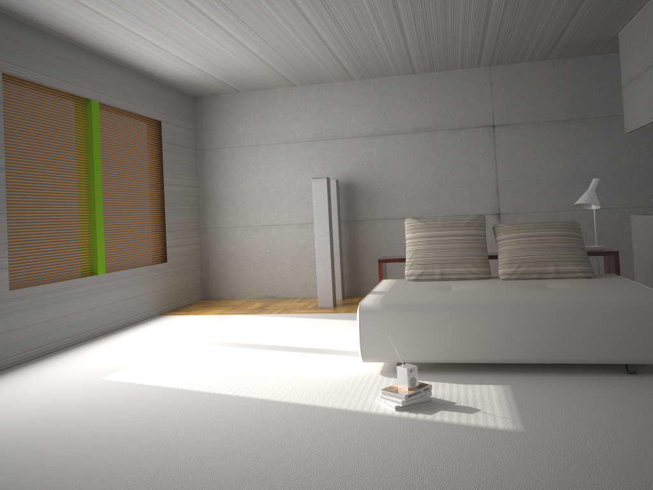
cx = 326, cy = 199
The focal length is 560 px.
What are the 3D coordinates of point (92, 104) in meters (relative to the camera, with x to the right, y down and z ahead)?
(-2.59, -1.06, 6.25)

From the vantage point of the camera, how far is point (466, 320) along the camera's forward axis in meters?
3.97

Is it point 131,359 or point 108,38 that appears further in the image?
point 108,38

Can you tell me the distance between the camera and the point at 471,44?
6.77 metres

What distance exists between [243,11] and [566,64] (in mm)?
4635

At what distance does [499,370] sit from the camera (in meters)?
4.07

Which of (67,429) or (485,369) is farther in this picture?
(485,369)

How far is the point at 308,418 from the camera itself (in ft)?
10.8

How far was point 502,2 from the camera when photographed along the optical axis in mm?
5434

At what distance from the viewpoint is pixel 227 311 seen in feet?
24.4

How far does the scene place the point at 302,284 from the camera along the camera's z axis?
329 inches

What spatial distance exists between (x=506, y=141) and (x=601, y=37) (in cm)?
174

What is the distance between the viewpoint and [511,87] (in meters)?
7.76

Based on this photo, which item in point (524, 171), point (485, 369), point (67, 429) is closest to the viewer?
point (67, 429)

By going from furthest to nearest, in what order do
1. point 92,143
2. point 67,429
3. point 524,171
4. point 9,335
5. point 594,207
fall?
point 524,171 → point 92,143 → point 594,207 → point 9,335 → point 67,429

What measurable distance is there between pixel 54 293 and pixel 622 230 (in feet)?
22.5

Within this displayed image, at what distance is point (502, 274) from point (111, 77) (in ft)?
16.0

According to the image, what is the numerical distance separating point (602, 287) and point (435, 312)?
1394mm

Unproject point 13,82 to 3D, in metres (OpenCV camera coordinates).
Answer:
(-3.01, -1.13, 5.42)

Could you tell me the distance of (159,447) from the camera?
117 inches

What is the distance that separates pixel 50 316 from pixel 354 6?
4147mm

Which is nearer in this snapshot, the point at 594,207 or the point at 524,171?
the point at 594,207

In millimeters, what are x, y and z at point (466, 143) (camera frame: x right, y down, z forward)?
(1956, -782, 7879)
